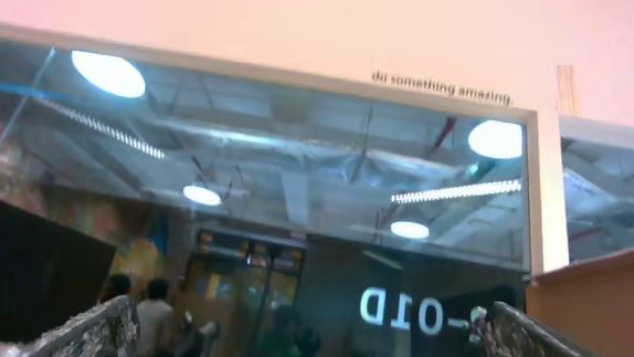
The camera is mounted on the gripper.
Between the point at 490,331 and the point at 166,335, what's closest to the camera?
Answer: The point at 490,331.
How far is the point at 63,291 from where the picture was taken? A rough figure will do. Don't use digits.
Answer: One hundred eleven centimetres.
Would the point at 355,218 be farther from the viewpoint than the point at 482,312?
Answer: Yes.
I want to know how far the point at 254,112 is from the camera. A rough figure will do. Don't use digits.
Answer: One hundred thirty-nine centimetres.
